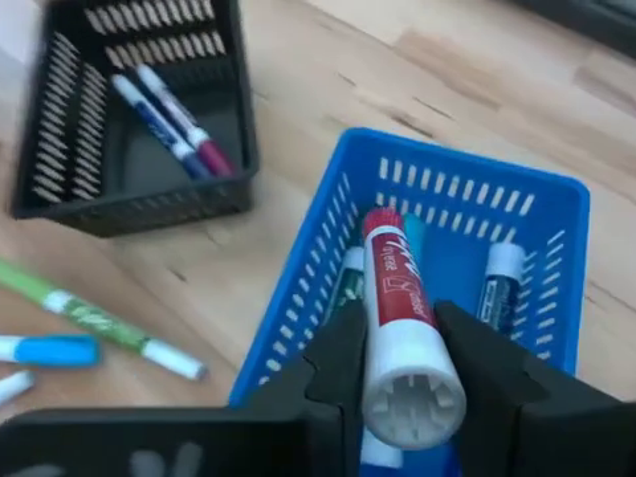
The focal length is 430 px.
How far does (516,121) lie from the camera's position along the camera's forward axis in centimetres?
26.6

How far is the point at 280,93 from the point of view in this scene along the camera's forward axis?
0.293m

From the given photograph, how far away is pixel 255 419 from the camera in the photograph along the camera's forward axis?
0.118 feet

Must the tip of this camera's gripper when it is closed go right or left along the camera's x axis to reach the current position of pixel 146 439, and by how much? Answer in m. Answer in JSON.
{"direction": "left", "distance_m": 0.035}

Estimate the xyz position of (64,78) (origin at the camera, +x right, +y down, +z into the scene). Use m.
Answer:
(-0.144, -0.091, 0.259)

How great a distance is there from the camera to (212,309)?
22.9 cm

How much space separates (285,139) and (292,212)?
5.4 centimetres

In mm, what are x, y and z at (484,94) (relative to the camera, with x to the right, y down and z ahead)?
(111, -96, 277)

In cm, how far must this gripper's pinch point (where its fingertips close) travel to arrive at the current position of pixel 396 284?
0.9

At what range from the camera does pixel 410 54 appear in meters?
0.299

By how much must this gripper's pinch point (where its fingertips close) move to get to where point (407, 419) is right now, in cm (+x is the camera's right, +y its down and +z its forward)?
(-0.5, 1.3, -3.3)

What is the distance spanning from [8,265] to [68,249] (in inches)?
1.10

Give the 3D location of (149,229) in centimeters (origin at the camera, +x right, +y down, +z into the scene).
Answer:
(-9.3, -0.5, 24.9)

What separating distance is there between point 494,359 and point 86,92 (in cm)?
28.9

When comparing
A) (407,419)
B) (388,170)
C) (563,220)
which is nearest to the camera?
(407,419)

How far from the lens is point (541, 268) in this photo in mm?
190

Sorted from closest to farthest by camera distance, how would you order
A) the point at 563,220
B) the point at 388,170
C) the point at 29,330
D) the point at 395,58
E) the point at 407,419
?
the point at 407,419 < the point at 563,220 < the point at 388,170 < the point at 29,330 < the point at 395,58

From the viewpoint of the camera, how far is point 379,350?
3.11 inches

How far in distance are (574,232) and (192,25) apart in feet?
0.851

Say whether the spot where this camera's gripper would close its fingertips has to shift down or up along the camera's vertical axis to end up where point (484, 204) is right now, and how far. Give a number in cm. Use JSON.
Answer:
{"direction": "up", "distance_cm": 3.6}

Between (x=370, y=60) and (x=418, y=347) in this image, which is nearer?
(x=418, y=347)

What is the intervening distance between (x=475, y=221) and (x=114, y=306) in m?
0.193

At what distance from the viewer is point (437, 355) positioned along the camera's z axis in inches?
2.97

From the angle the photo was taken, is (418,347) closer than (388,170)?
Yes

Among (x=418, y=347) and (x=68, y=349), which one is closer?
(x=418, y=347)

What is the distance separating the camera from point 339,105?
0.284 m
